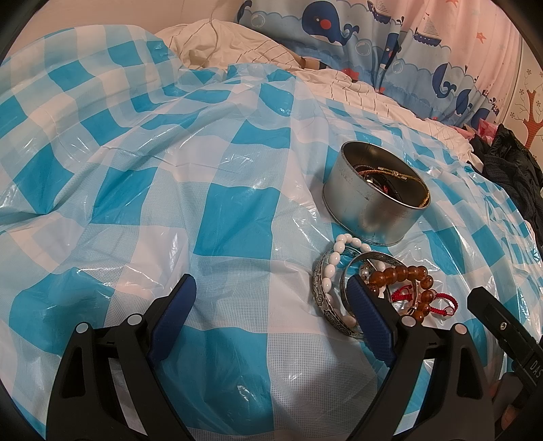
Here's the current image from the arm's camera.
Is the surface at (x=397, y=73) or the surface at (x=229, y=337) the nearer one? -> the surface at (x=229, y=337)
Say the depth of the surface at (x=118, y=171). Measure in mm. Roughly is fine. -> 134 mm
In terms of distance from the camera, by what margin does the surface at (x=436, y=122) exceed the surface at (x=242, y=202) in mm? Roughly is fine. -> 551 mm
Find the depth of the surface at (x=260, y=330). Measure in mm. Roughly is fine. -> 99 mm
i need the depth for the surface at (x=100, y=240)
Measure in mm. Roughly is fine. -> 110 mm
